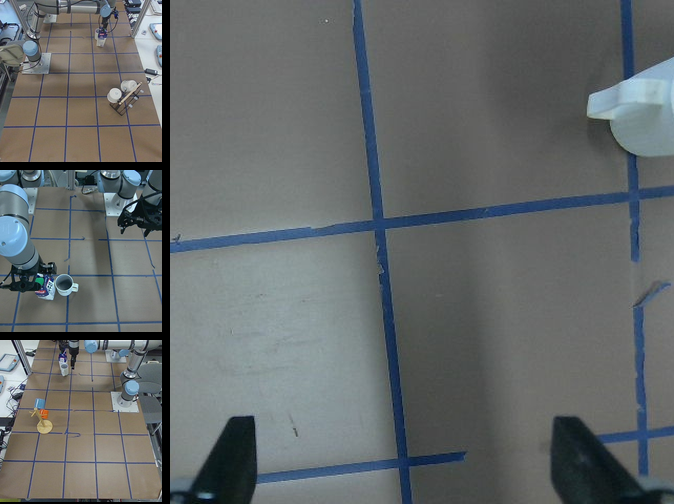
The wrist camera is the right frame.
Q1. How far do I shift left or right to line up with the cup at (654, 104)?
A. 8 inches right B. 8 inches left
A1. A

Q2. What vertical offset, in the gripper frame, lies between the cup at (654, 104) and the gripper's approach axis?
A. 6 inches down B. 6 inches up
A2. B

